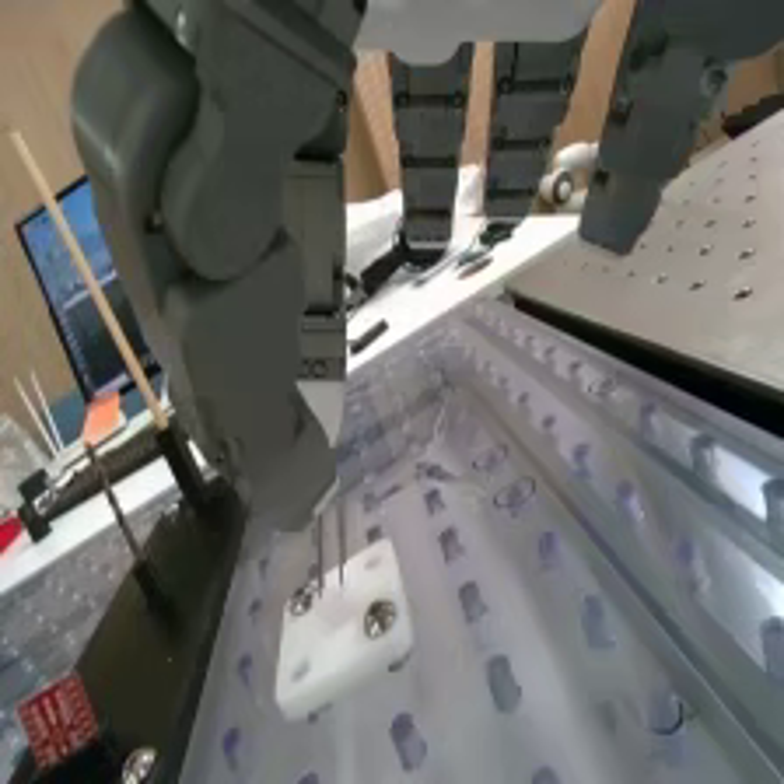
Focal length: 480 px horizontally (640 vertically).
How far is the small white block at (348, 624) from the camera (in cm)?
13.0
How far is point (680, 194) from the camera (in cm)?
33.2
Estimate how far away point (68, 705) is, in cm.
14.2
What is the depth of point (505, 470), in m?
0.175
